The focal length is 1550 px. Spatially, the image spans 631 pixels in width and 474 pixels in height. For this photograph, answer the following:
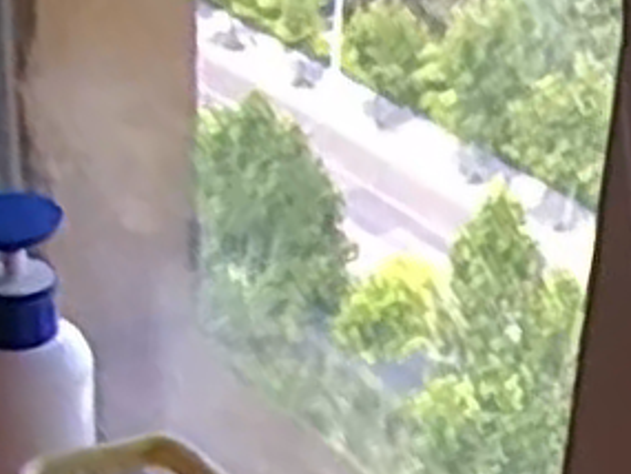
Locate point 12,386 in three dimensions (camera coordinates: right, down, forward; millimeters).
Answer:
(-135, 67, 715)

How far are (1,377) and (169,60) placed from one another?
39.8 cm

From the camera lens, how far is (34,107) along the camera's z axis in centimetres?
88.3

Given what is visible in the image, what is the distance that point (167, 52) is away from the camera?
3.470 ft

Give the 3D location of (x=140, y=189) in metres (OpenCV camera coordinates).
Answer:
(-0.094, -0.026, 0.854)

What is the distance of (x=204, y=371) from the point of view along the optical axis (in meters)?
1.185

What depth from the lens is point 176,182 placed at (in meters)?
0.887

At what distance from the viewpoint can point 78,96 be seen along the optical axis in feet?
2.885

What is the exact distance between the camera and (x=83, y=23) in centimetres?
99.9

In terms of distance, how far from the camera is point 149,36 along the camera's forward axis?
40.86 inches

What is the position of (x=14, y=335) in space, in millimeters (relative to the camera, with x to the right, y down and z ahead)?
(-130, 43, 694)

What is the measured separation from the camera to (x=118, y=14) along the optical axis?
3.346 feet

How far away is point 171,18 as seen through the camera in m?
1.053
